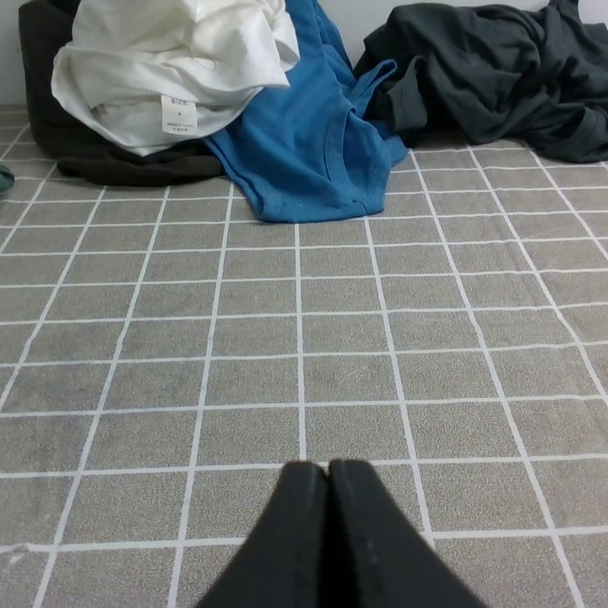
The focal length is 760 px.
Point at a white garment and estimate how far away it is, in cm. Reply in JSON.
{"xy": [198, 51], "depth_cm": 60.3}
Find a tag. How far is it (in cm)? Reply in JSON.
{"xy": [179, 111], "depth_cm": 59.0}
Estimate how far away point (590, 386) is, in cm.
39.1
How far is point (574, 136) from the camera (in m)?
0.636
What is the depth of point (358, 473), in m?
0.109
